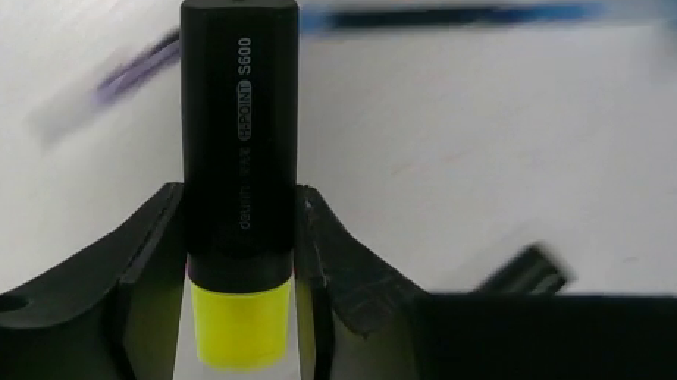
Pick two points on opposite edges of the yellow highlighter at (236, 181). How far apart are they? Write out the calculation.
Physical size ≈ 2.5 cm
Edges: (184, 181), (294, 181)
Size in the image = 294 - 184 = 110 px
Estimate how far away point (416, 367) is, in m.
0.043
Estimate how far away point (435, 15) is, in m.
0.214
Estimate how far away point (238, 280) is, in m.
0.138
